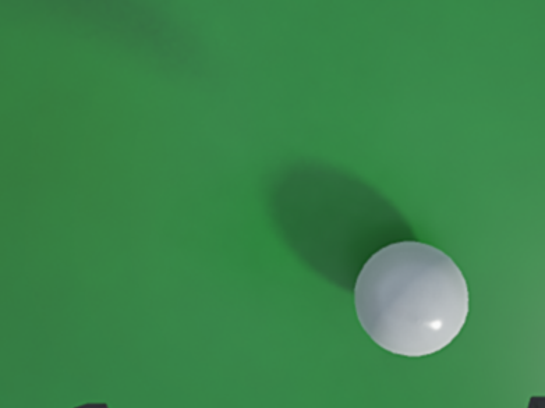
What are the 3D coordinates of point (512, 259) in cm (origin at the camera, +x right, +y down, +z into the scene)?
(7.6, 1.8, 17.8)

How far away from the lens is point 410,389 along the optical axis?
0.19 metres

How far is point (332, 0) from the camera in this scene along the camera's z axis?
164 millimetres

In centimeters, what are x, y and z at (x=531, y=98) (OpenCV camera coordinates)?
(7.8, -3.2, 16.6)

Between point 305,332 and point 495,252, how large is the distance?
66 mm

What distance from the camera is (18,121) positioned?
0.18 m

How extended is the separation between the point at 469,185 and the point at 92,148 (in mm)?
116

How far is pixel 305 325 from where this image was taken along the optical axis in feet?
0.62

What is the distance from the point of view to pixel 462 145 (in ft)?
0.56

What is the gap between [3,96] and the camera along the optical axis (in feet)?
0.59

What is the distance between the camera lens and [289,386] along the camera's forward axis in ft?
0.64

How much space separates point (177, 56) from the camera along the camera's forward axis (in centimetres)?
17.2
